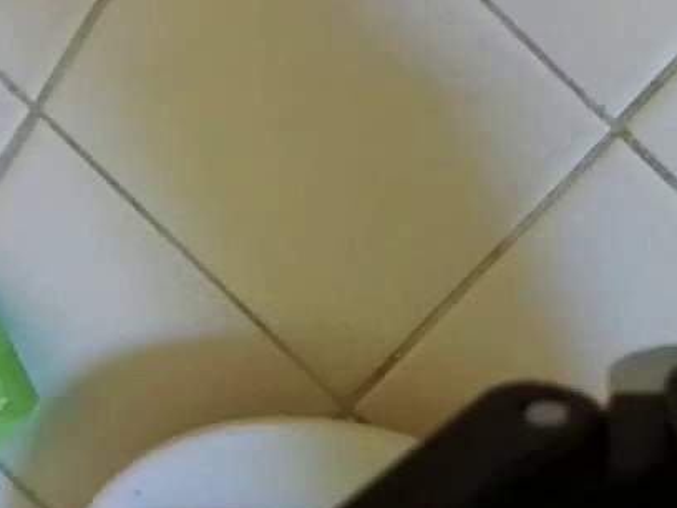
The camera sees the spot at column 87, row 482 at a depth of 15 in.
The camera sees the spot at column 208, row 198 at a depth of 13 in.
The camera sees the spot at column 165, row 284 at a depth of 14 in.
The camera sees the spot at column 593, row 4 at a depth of 10 in.
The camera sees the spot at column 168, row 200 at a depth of 13 in.
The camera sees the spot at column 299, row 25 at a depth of 12 in.
